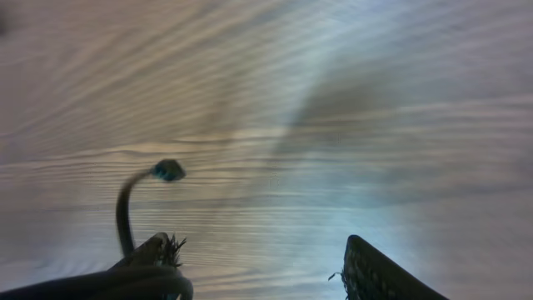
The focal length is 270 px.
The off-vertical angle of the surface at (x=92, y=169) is 90°.
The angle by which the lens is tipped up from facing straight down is 22°.
